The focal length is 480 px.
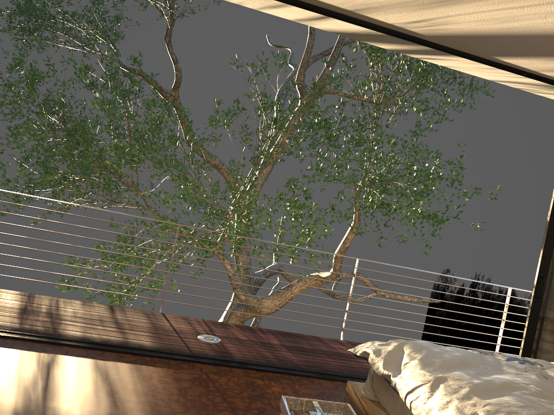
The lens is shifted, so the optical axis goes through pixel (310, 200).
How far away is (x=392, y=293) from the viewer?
38.3 feet

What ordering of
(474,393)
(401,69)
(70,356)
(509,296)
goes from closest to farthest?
1. (474,393)
2. (70,356)
3. (509,296)
4. (401,69)

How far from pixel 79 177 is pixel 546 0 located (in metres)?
8.29

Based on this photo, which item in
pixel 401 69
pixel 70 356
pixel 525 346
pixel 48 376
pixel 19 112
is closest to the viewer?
pixel 48 376

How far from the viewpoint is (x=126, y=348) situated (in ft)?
10.2

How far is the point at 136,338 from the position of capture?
3.32m

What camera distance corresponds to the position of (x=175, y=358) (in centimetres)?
310

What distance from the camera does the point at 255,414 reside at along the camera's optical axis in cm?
258

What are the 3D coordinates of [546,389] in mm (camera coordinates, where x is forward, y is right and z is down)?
(2037, 1003, 808)

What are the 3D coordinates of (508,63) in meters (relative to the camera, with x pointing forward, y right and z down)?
(3.46, 1.44, -0.99)

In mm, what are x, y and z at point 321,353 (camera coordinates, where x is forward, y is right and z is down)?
(3879, 89, 1241)

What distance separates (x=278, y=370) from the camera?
3262mm

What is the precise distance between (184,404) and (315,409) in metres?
2.00

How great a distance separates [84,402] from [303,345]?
6.45ft

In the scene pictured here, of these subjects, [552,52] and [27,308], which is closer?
[552,52]

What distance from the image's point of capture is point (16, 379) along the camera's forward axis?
95.0 inches

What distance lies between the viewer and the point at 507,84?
436 cm

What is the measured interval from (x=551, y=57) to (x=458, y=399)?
226 centimetres

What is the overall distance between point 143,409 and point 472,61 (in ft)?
10.7

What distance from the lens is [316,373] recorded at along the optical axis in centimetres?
339

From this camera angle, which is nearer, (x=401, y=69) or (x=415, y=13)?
(x=415, y=13)

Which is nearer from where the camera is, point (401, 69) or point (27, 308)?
point (27, 308)

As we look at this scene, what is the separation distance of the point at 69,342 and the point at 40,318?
508 millimetres
